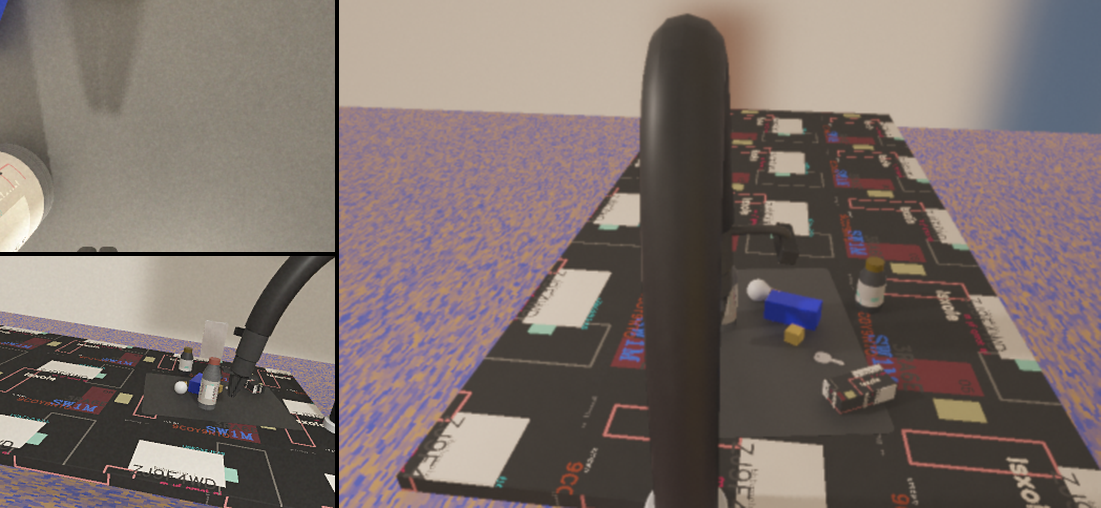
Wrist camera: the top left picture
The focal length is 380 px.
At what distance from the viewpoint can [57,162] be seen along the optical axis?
0.639 feet

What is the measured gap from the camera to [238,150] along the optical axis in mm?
189

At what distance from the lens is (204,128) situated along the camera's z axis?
0.615ft

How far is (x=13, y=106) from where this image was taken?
190 millimetres

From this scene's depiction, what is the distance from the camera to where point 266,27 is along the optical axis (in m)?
0.177

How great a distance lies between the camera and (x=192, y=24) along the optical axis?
178mm

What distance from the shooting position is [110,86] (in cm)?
18.5
